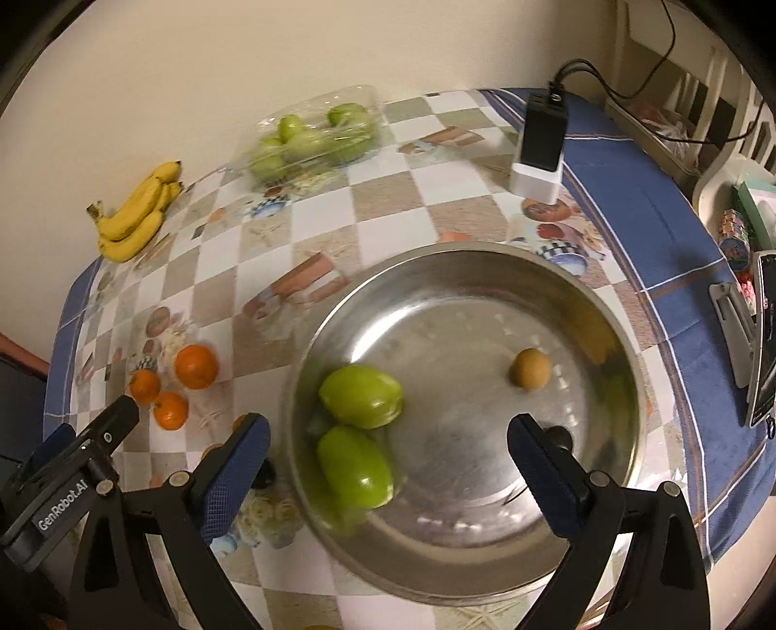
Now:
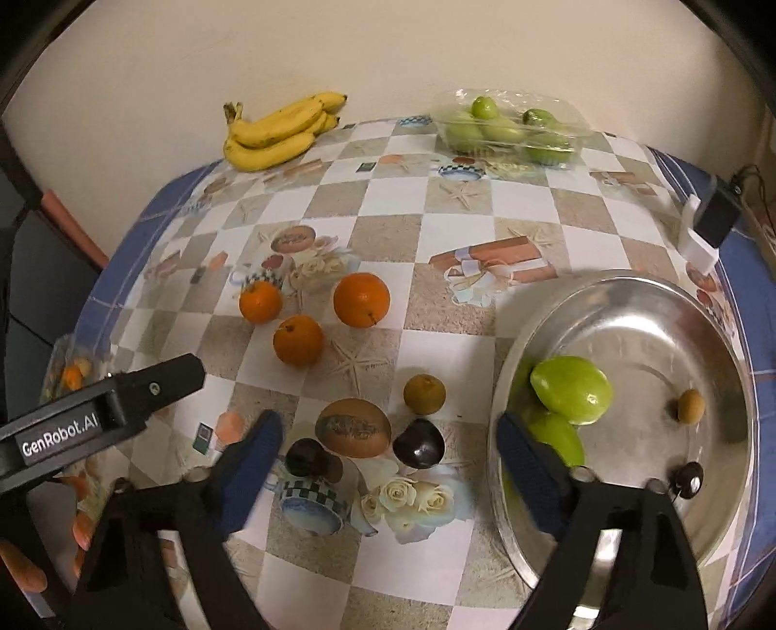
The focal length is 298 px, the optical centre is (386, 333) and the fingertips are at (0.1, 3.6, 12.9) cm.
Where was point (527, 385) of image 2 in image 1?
[318, 402]
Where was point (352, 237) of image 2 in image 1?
[192, 307]
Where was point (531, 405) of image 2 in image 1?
[320, 421]
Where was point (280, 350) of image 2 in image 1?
[160, 422]
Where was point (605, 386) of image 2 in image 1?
[386, 386]
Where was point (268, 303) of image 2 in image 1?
[148, 386]
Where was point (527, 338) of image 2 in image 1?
[301, 362]
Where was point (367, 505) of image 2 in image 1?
[246, 524]
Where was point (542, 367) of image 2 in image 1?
[327, 382]
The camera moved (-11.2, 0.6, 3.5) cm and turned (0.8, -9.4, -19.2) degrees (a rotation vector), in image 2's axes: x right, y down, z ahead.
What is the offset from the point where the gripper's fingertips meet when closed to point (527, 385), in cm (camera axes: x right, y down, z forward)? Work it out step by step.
Same point in image 1: (318, 402)
Lens distortion: too large to triangulate
Depth by eye ≈ 16.4 cm
Right of the camera ≈ 8.5 cm
Down from the camera ≈ 3.1 cm
From the fingertips = (right, down, depth) - fingertips = (8.5, 3.1, 16.4) - (0.1, 3.6, 12.9) = (8.4, -0.5, 3.5) cm
Would closing now pinch that exact spot? no
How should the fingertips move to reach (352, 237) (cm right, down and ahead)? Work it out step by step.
Same point in image 1: (192, 307)
Lens distortion: too large to triangulate
Depth by eye ≈ 26.9 cm
Right of the camera ≈ -3.2 cm
Down from the camera ≈ -9.1 cm
From the fingertips = (right, down, depth) - fingertips = (-3.2, -9.1, 26.9) - (0.1, 3.6, 12.9) = (-3.3, -12.7, 14.0) cm
Would closing now pinch that exact spot? no
